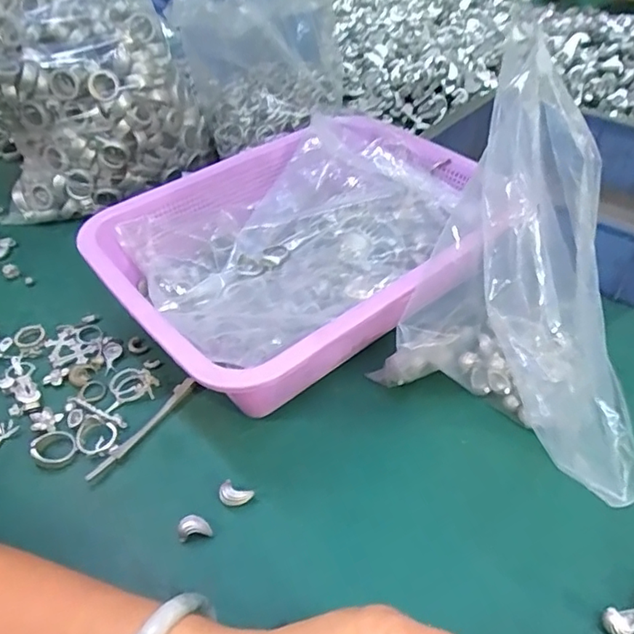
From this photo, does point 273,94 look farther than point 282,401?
Yes

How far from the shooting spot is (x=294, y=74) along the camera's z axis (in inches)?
23.31

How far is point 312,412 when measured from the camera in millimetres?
381

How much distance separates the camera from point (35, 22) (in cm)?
47.4

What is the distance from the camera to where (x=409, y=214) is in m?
0.456

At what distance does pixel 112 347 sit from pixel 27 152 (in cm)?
25.4

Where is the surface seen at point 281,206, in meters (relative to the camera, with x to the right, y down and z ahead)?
(-0.031, -0.095, 0.476)

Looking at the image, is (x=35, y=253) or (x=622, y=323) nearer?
(x=622, y=323)

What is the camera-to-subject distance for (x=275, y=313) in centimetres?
40.0

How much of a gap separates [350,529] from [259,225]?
25.1 cm

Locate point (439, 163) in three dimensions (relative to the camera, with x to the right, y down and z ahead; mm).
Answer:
(107, -134, 482)

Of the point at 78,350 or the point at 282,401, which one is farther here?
the point at 78,350

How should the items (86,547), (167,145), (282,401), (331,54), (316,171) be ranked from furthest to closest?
(331,54), (167,145), (316,171), (282,401), (86,547)

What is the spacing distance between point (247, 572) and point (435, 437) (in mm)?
147

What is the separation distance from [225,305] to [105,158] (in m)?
0.222

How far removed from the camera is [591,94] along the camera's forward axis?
2.024 feet

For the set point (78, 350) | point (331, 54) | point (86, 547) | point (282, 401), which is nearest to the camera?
point (86, 547)

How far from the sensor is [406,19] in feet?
2.946

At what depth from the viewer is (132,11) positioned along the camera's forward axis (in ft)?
1.691

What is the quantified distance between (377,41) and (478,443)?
0.696m

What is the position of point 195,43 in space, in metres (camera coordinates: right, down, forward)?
(-0.119, -0.268, 0.540)

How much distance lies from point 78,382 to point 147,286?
0.087 meters

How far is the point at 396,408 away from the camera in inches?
15.19
